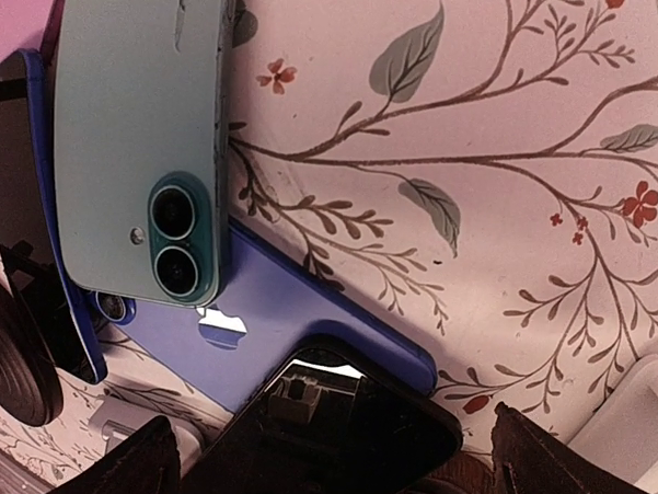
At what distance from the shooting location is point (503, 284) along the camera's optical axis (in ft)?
0.361

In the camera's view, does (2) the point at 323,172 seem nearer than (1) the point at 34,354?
Yes

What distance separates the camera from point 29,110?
0.322ft

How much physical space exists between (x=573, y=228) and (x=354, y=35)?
0.089 metres

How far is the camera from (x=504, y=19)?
85mm

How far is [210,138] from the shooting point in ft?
0.317

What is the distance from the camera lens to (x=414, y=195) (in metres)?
0.107

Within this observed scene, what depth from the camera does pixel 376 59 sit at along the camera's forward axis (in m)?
0.096

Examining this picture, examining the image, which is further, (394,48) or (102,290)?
(102,290)

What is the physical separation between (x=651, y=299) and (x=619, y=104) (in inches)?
2.82

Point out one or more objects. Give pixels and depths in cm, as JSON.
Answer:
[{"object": "teal phone", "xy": [138, 128], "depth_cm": 9.9}, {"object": "black phone", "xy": [329, 431], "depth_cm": 12.2}, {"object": "blue phone", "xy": [295, 331], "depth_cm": 12.0}, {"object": "white stand", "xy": [636, 409], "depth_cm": 11.0}]

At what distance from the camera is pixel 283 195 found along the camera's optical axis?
0.373ft

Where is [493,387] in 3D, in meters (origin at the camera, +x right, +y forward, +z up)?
(0.061, 0.123, -0.052)

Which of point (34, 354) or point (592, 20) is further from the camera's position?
point (34, 354)

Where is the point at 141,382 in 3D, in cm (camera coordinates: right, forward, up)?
(-8.9, 15.4, -6.4)

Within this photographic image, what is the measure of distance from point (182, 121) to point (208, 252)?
0.039 metres

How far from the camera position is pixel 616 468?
0.122 meters

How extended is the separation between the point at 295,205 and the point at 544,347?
10.0 cm
